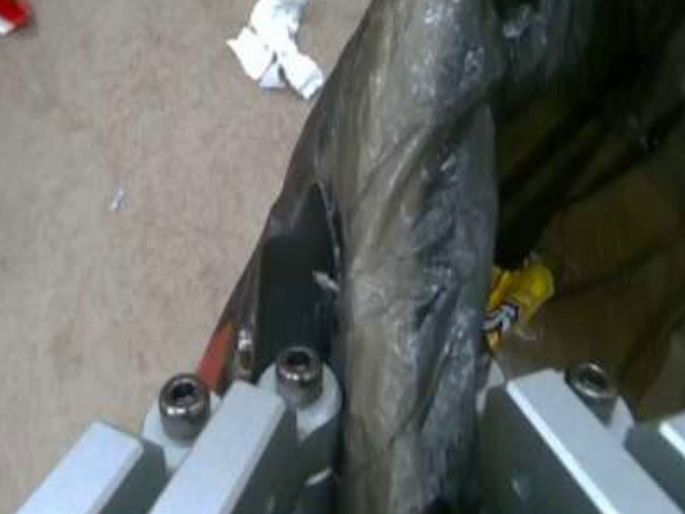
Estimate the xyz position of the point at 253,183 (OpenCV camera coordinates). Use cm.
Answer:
(-10.7, -6.4, 65.9)

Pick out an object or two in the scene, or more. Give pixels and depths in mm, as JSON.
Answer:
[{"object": "dark bag liner", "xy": [409, 186], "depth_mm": 112}]

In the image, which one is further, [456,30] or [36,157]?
[36,157]

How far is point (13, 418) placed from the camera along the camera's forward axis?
497 millimetres

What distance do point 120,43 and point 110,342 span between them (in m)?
0.36

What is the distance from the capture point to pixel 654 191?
27.4 centimetres

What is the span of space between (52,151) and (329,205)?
2.055 feet

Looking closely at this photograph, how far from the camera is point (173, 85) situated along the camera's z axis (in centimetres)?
72.1

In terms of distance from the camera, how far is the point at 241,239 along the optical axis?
61.9 cm

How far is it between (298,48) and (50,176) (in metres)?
0.35

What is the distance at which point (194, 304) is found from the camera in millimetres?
576

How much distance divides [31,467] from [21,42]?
47.8cm

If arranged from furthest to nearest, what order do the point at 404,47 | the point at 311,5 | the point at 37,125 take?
the point at 311,5
the point at 37,125
the point at 404,47

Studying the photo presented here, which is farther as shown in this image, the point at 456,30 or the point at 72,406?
the point at 72,406

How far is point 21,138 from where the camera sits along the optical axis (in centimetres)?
65.3

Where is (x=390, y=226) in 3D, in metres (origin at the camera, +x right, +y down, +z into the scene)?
(0.009, -0.004, 0.110)

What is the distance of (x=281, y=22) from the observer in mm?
755

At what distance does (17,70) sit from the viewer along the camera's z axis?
705 mm
